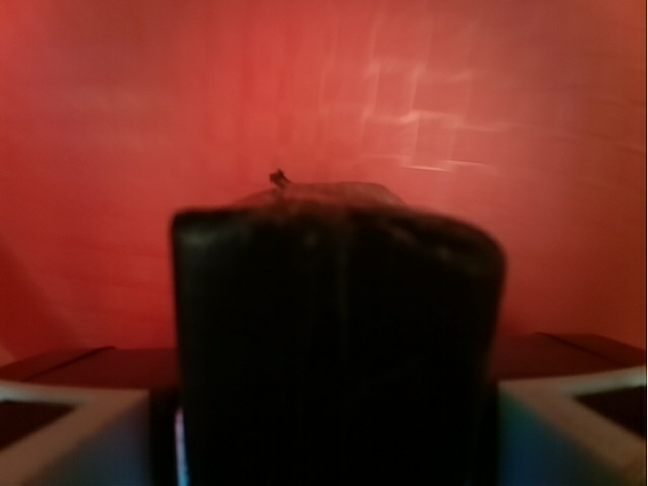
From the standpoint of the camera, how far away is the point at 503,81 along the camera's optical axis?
3.02 inches

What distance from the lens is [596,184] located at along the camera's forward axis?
0.081 m

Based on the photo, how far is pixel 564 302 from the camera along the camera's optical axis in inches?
3.40

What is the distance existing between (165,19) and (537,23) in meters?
0.090

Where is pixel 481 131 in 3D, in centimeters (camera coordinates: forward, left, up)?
(7.9, -4.2, 2.8)

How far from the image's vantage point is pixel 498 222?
8.3 cm

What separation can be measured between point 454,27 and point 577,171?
4.8 centimetres

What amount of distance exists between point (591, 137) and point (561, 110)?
0.44 inches

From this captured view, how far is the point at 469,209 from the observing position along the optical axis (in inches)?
3.24

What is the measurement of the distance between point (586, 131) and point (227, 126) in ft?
0.296

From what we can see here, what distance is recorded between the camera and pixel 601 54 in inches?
2.94

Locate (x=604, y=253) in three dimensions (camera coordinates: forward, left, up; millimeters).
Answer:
(84, -81, -2)

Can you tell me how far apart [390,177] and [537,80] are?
0.143ft

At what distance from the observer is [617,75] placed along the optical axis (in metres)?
0.076

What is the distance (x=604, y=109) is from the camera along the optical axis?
0.254 ft

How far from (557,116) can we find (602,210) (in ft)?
0.092

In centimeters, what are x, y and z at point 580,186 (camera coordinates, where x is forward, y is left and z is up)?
(8.1, -7.0, 1.6)

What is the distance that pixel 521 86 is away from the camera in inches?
3.03
